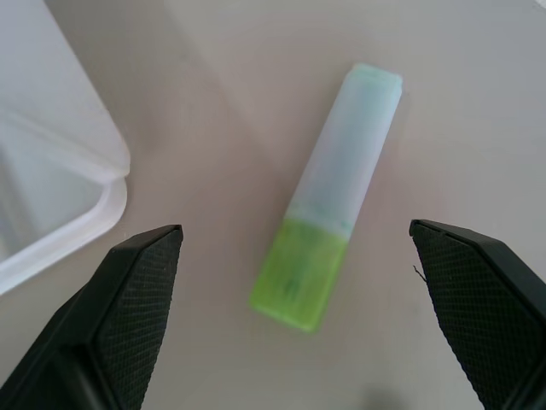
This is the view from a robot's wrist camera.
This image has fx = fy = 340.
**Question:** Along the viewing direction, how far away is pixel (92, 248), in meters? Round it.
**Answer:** 0.14

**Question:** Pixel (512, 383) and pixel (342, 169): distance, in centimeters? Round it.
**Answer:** 9

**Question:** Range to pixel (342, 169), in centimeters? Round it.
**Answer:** 14

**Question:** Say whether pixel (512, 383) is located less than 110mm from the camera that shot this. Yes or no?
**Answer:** yes

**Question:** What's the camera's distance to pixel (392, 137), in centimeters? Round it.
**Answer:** 14

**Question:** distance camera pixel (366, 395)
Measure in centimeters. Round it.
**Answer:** 10

